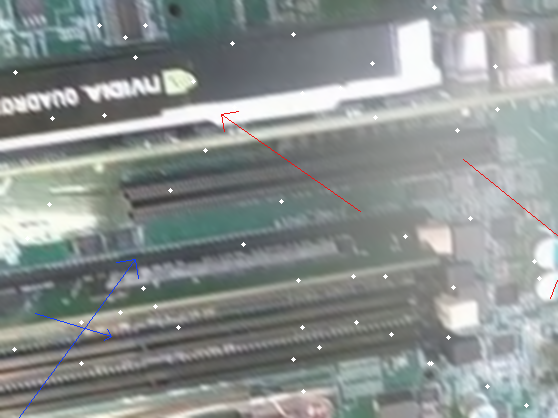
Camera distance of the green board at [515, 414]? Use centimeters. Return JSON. {"estimate_cm": 22.3}
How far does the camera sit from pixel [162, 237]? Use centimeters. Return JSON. {"estimate_cm": 20.5}
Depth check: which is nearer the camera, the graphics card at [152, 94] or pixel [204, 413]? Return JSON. {"estimate": "graphics card at [152, 94]"}
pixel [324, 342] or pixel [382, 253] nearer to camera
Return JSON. {"estimate": "pixel [382, 253]"}
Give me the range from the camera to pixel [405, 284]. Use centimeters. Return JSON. {"estimate_cm": 21.0}
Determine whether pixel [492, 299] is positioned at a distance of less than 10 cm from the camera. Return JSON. {"estimate": false}
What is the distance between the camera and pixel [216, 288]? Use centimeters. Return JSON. {"estimate_cm": 17.8}
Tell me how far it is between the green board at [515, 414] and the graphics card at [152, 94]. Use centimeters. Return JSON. {"estimate_cm": 14.9}
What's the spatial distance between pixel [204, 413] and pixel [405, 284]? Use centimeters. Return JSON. {"estimate_cm": 6.3}
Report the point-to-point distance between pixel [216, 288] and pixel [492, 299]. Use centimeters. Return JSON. {"estimate_cm": 7.9}
